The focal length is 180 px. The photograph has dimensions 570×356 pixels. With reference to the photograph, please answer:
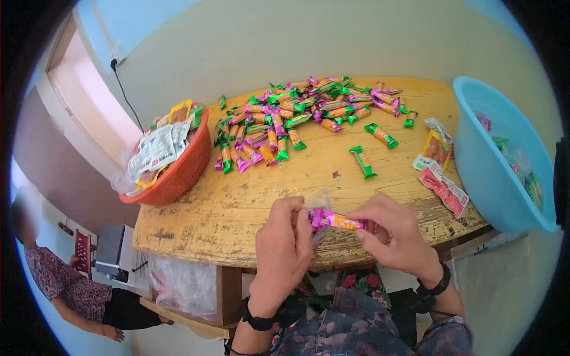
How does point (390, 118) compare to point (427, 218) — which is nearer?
point (427, 218)

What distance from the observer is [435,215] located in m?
0.284

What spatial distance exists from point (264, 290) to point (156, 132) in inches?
18.30

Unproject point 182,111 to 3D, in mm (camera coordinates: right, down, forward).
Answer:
(-316, -211, 437)

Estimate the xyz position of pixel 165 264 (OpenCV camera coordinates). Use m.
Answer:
(-0.335, 0.216, 0.369)

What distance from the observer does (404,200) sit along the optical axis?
322 millimetres

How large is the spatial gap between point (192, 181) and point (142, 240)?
26.7cm

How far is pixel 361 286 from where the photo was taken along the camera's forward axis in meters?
0.469

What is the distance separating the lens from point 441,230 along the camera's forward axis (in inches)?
10.40

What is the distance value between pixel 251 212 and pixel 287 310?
32.1 cm

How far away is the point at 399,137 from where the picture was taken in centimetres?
40.4

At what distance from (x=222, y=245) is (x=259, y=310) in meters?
0.172

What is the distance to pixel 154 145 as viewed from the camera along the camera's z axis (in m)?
0.358

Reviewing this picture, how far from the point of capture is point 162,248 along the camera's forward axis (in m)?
0.372

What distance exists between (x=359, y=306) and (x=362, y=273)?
0.351 feet

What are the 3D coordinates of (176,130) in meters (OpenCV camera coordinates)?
(-0.290, -0.136, 0.383)

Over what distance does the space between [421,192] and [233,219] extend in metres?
0.410

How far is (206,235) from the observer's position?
367 mm

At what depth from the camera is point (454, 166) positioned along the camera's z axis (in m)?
0.320
